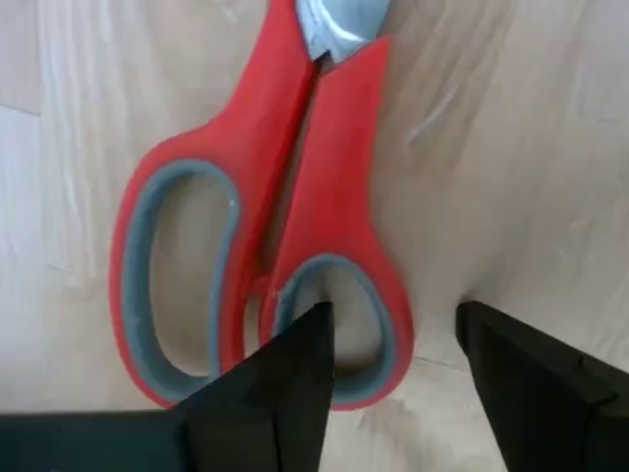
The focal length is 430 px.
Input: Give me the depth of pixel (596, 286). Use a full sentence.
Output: From the look of it, pixel (596, 286) is 3 inches from the camera.
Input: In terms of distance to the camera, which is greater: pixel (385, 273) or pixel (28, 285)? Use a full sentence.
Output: Of pixel (385, 273) and pixel (28, 285), the one sitting further away is pixel (28, 285).
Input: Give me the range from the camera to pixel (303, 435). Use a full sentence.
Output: From the lens, pixel (303, 435) is about 3 inches away.
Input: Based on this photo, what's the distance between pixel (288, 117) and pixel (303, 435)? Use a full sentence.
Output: As the crow flies, pixel (288, 117) to pixel (303, 435) is 2 inches.
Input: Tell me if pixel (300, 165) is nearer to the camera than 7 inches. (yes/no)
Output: Yes.
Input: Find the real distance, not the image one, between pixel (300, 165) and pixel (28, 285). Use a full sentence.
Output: Pixel (28, 285) lies at a distance from pixel (300, 165) of about 3 inches.
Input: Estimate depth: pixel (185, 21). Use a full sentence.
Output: The scene depth at pixel (185, 21) is 3 inches.
